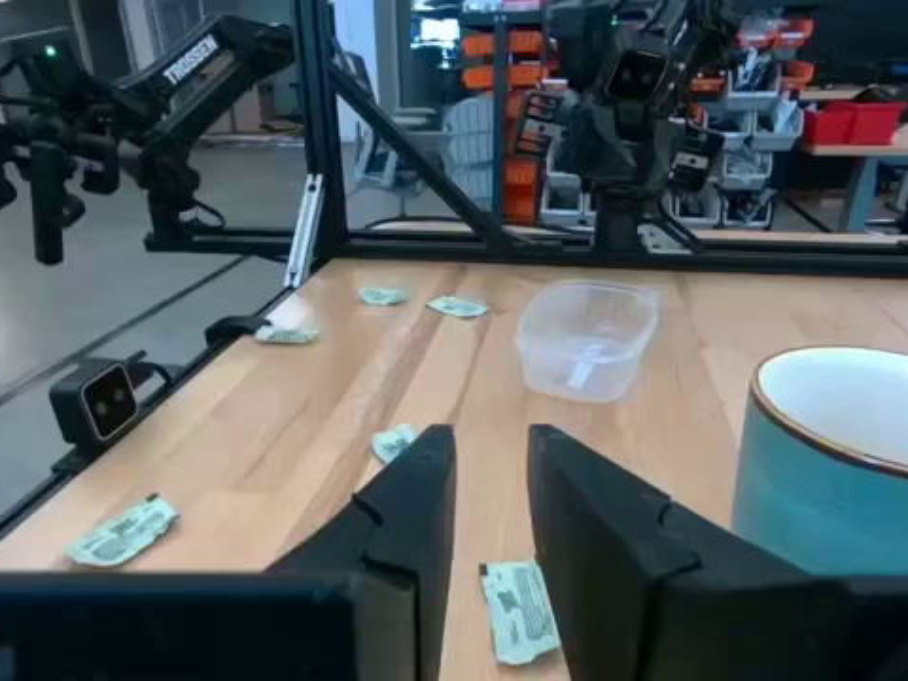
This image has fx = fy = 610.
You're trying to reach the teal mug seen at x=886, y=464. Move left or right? The teal mug seen at x=886, y=464 is positioned to the gripper's right.
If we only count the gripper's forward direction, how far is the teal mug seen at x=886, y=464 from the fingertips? The approach depth from the fingertips to the teal mug seen at x=886, y=464 is about 0.069 m.
